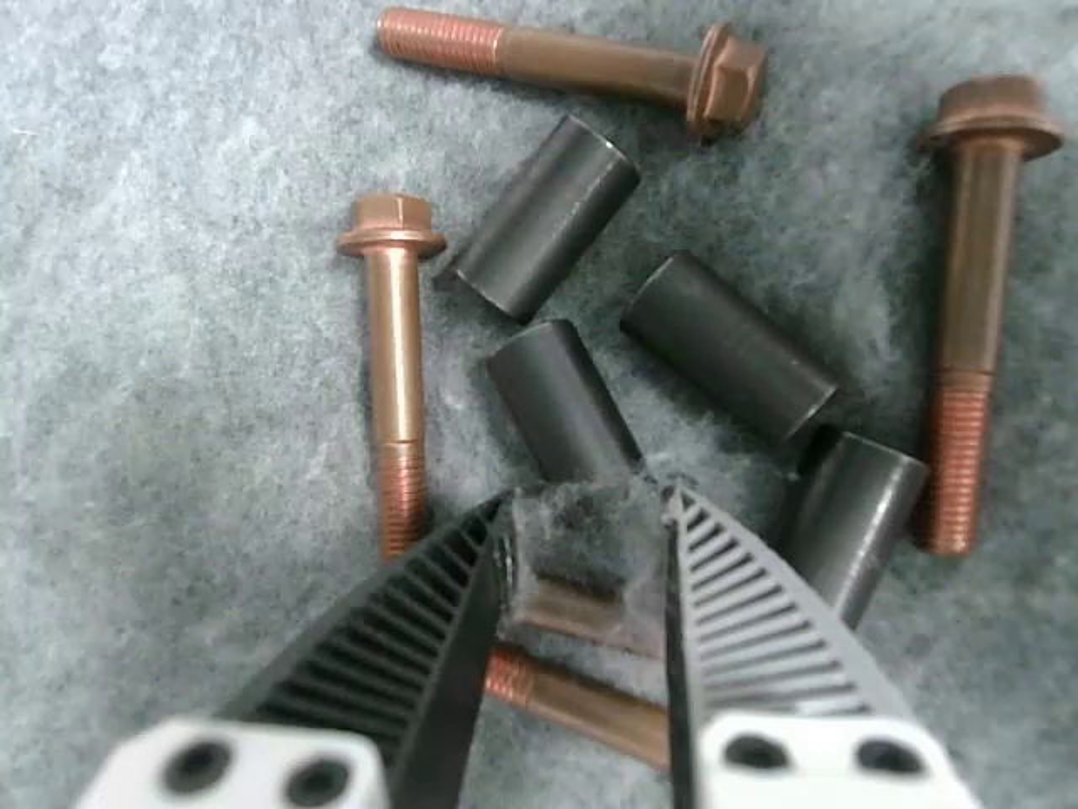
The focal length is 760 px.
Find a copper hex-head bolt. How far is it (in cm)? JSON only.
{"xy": [716, 85], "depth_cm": 12.5}
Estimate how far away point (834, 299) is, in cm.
13.0
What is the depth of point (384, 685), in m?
0.089
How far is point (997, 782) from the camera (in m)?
0.121
